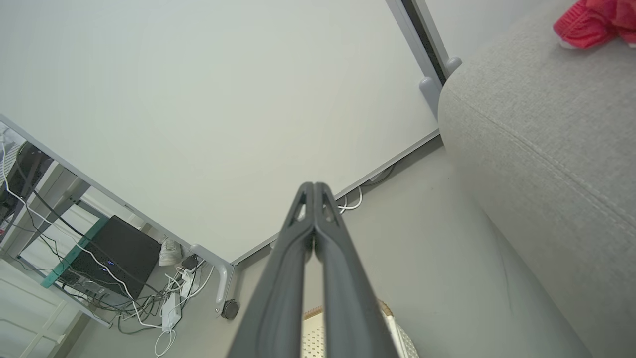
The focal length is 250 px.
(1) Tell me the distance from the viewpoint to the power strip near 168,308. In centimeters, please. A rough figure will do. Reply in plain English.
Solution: In camera coordinates, the power strip near 168,308 has a depth of 120cm.
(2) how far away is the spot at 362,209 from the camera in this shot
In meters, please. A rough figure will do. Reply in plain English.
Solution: In this image, the depth of the spot at 362,209 is roughly 0.83m.
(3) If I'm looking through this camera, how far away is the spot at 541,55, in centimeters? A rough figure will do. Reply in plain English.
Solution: From the viewpoint of this photo, the spot at 541,55 is 26cm away.
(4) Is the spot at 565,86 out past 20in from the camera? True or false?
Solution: False
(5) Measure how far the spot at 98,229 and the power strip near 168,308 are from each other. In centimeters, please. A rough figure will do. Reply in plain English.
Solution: From the spot at 98,229 to the power strip near 168,308 it is 107cm.
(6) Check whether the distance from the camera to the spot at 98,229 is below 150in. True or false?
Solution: True
